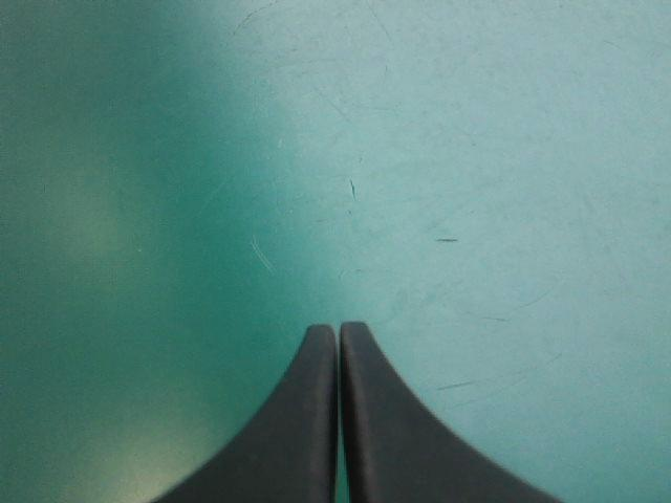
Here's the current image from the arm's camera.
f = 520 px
* **the spot at pixel (271, 113) camera range:** 10 inches
* **distance from camera to the spot at pixel (22, 357):** 9 inches
* **measured depth of the spot at pixel (220, 137):** 10 inches
* **lens-to-spot at pixel (549, 247) distance:** 9 inches
* **the spot at pixel (520, 256) z-depth:** 9 inches
* **spatial distance the spot at pixel (22, 357) to the spot at pixel (209, 176):** 4 inches
* **the spot at pixel (540, 136) depth:** 9 inches
* **lens-to-spot at pixel (209, 176) distance:** 10 inches
